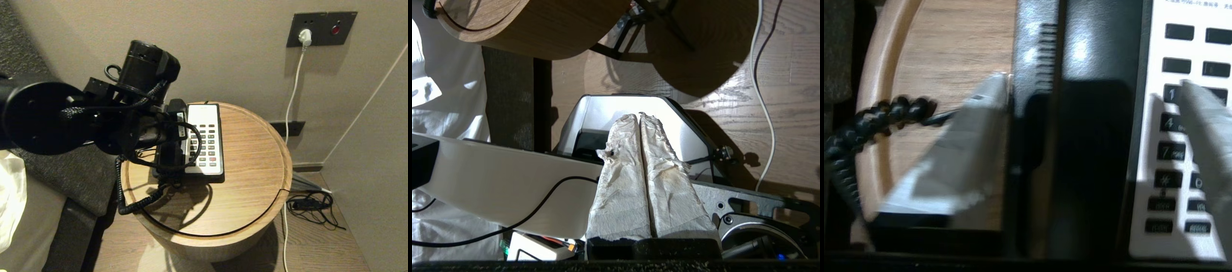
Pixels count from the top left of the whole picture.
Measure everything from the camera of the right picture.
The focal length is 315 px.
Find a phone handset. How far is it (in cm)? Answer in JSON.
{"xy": [1087, 69], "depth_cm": 16.2}
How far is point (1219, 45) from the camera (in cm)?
18.0
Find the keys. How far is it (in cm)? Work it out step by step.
Position in the image: (1218, 69)
Opposite edges: (1202, 68), (1229, 70)
Span in pixels = √((1229 - 1202)² + (70 - 68)²) = 27 px
Real span ≈ 1.6 cm
Distance = focal length × real span / span in pixels = 315 × 1.6 / 27 = 18.7 cm
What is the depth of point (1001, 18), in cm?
20.7
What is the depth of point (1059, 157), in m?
0.11
